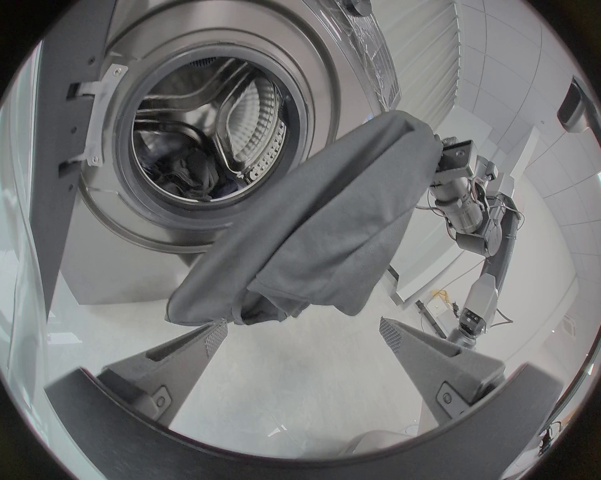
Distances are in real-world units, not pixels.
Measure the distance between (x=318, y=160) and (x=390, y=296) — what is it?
191.3cm

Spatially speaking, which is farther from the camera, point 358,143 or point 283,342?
point 283,342

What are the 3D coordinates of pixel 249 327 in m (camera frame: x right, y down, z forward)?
(-0.180, 0.313, 0.516)

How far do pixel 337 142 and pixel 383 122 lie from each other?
0.188 ft

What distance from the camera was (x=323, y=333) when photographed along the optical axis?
702 mm

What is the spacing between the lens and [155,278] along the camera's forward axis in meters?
0.304

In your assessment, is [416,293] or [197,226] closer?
[197,226]

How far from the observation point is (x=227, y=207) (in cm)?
35.5

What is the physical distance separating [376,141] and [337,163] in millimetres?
52

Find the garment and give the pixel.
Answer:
(326, 232)

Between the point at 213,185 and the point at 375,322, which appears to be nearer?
the point at 213,185

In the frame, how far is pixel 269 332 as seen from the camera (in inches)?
21.77

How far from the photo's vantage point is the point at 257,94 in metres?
0.392

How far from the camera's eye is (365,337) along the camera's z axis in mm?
865

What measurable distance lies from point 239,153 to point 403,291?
1895mm

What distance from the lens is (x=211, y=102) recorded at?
1.072 ft

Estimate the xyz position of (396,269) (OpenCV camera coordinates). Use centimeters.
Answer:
(152.7, 47.6, 232.6)

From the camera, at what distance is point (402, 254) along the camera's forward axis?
2253 millimetres
